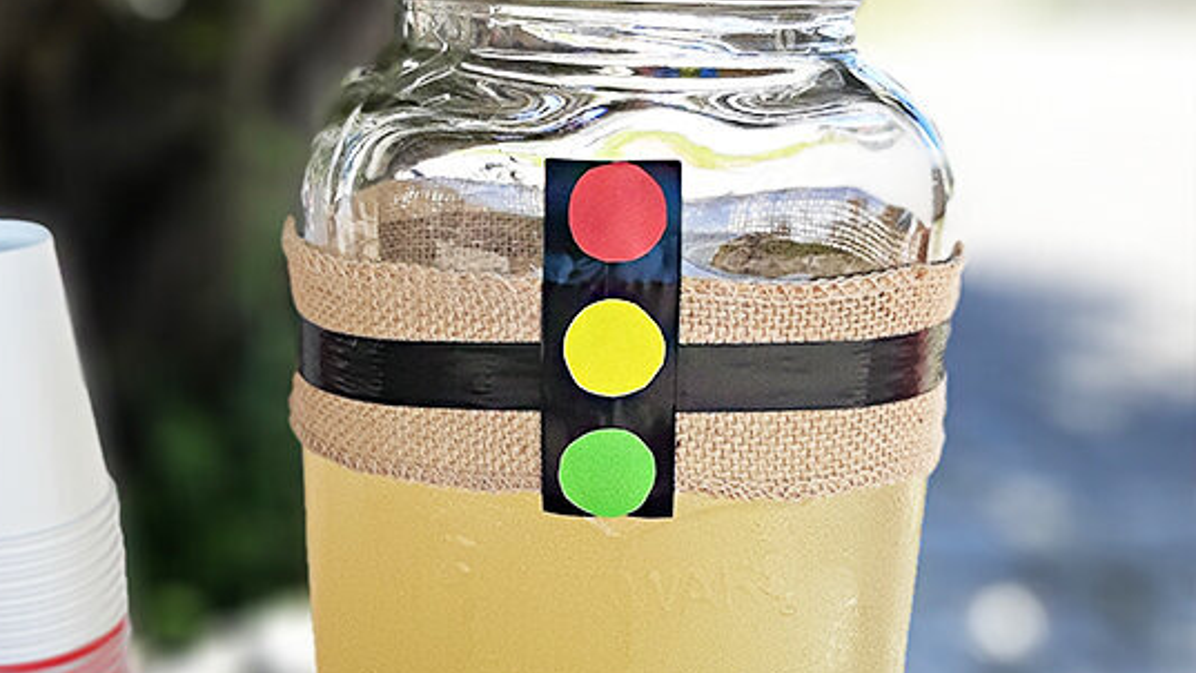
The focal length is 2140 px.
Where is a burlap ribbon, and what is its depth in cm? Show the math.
Position in the image: (698, 435)
Edges: (297, 382), (938, 388)
Size in the image = √((938 − 297)² + (388 − 382)²) = 641 px
True size ≈ 19.3 cm
Depth = focal length × true size ÷ size in the image = 2140 × 19.3 ÷ 641 = 64.4 cm
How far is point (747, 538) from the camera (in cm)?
65.4
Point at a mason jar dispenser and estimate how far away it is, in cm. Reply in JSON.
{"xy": [615, 426], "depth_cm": 63.5}
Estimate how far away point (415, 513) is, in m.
0.664
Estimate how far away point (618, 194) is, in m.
0.615
